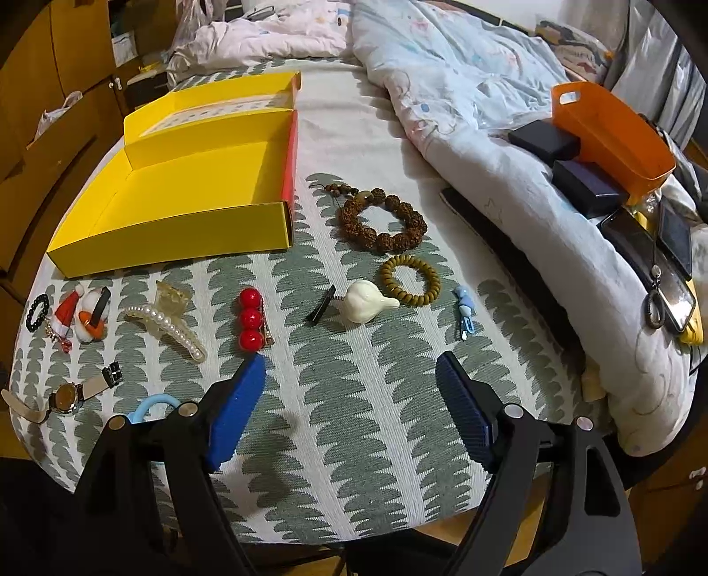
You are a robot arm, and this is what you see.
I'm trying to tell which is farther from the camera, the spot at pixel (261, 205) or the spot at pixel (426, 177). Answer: The spot at pixel (426, 177).
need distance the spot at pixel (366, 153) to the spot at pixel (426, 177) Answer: About 0.096 meters.
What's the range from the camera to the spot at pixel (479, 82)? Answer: About 0.652 meters.
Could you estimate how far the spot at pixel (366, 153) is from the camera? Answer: About 0.376 meters.
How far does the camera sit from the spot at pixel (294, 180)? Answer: About 0.292 meters.
